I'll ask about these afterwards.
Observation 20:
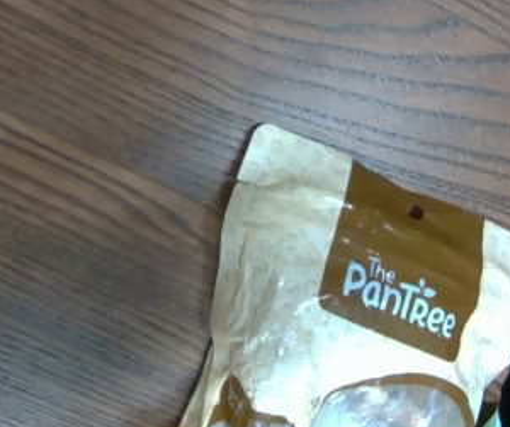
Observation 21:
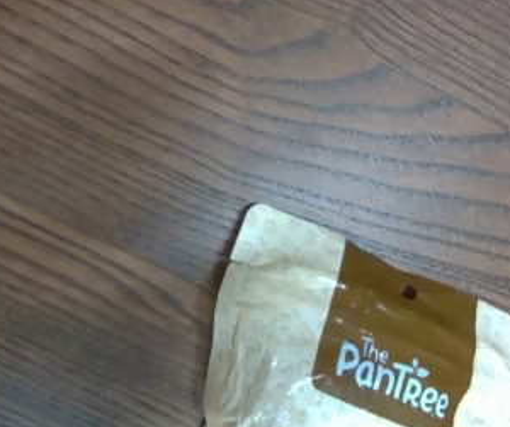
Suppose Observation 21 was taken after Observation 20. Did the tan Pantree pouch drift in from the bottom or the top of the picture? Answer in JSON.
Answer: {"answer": "the top"}
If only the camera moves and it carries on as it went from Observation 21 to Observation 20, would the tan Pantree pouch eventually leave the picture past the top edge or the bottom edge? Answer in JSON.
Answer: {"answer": "the top edge"}
